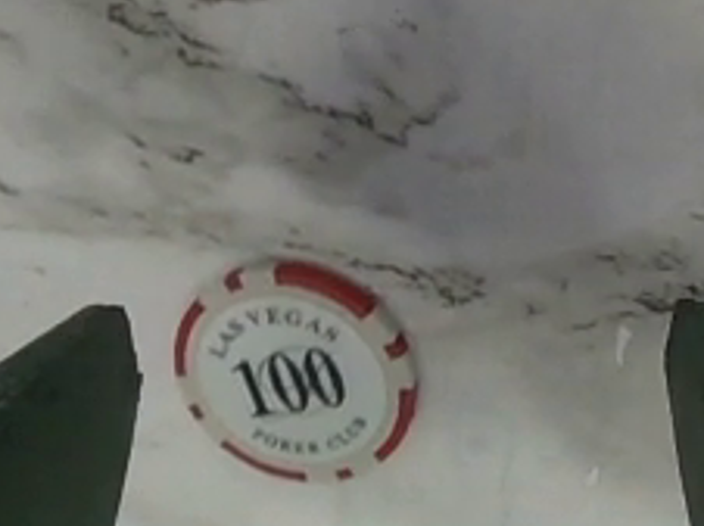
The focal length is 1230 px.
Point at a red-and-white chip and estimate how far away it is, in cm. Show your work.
Location: (294, 368)
Opposite edges: (172, 368), (415, 368)
Size in pixels = 415 - 172 = 243 px
Actual size ≈ 4.2 cm
Distance = focal length * actual size / size in pixels = 1230 * 4.2 / 243 = 21.3 cm
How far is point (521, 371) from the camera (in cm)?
19.0
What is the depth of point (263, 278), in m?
0.192
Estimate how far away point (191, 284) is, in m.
0.196
